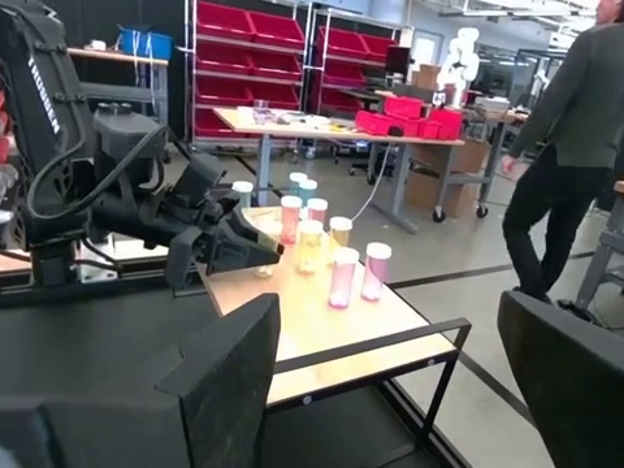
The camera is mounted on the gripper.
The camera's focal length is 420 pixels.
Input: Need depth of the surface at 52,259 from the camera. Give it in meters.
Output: Roughly 0.64 meters from the viewpoint.
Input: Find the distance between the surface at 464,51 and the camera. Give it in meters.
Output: Approximately 3.13 meters.
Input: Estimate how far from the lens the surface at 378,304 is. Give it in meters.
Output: Looks like 0.45 meters.
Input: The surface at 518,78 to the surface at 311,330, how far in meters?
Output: Best guess: 5.84 meters.
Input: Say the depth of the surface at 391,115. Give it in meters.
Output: It's 3.03 meters away.
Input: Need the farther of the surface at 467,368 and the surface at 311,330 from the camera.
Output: The surface at 467,368 is the more distant one.
